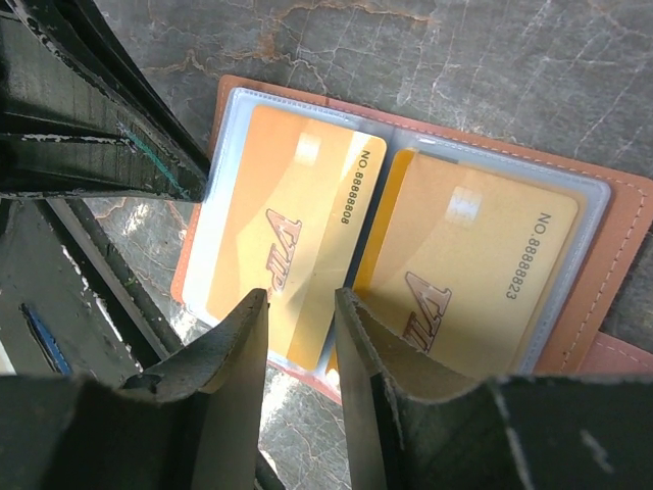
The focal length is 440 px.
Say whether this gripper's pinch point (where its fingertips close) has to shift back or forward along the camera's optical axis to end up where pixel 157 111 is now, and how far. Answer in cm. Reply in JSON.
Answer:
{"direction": "forward", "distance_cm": 1.9}

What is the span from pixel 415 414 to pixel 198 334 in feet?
0.591

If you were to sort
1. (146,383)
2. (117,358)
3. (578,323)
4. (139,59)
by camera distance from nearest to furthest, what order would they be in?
(146,383)
(578,323)
(139,59)
(117,358)

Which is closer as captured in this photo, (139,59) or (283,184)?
(283,184)

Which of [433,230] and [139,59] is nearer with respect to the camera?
[433,230]

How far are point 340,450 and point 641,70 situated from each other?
0.152m

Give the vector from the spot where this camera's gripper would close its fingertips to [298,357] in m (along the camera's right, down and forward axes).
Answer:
(-0.002, 0.024, 0.012)

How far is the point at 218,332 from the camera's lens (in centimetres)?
10.0

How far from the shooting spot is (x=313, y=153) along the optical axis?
15.2 centimetres

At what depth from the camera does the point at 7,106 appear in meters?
0.143

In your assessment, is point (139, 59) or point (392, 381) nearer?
point (392, 381)

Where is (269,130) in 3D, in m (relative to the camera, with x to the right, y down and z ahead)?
(-0.021, -0.042, 0.161)

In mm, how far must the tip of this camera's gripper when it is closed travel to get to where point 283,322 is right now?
18

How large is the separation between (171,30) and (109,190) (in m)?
0.091

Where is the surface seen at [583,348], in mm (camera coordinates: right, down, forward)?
(69, 28, 121)

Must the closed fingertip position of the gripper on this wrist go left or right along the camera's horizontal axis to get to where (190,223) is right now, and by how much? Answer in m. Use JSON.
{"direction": "left", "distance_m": 0.056}

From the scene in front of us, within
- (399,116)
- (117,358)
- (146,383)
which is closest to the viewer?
(146,383)

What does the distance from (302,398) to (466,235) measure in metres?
0.093

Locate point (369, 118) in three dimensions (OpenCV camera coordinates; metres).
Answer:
(0.014, -0.042, 0.149)

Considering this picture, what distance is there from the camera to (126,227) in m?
0.232

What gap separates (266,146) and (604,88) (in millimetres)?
105

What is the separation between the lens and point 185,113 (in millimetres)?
204

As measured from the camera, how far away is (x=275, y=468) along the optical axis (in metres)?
0.185

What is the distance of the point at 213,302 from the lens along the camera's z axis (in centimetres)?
18.0

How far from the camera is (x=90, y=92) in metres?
0.145

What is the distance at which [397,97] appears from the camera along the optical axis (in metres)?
0.149
